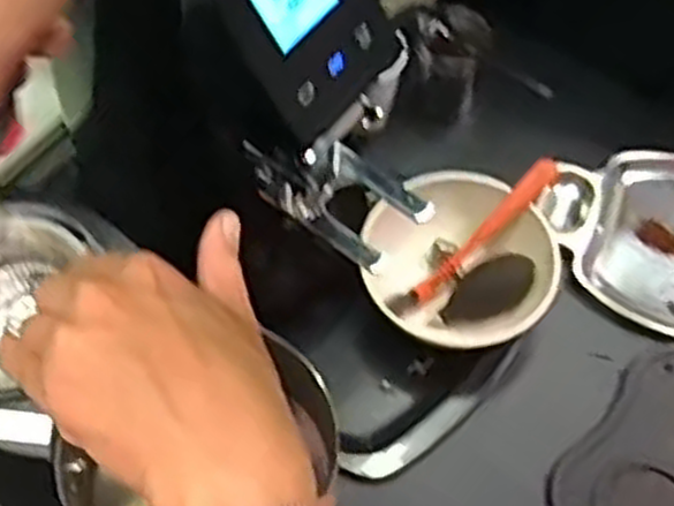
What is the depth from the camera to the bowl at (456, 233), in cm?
69.7
